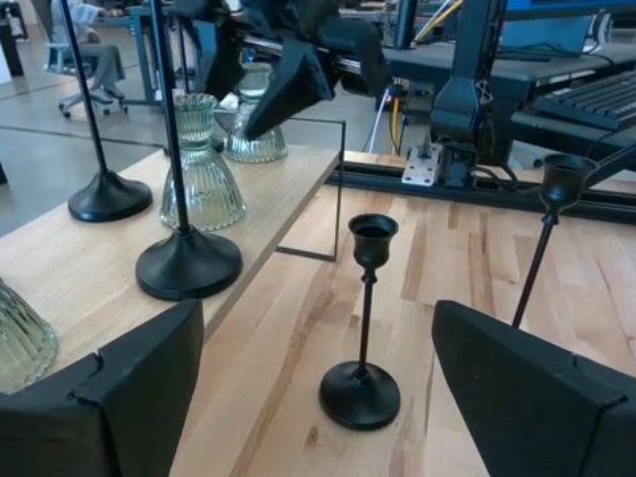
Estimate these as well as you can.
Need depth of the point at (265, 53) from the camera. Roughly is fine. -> 35 cm
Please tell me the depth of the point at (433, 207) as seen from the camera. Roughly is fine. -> 69 cm
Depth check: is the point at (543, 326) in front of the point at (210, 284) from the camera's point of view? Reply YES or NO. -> NO
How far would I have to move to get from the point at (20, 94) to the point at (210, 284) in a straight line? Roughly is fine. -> 578 cm
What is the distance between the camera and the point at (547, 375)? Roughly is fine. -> 7 cm
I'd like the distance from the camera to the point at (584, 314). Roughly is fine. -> 48 cm
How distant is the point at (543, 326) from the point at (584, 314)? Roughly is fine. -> 5 cm
